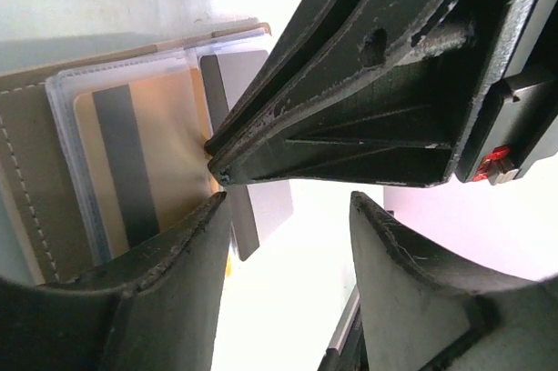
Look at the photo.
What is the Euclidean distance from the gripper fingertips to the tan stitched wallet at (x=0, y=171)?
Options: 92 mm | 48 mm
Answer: 92 mm
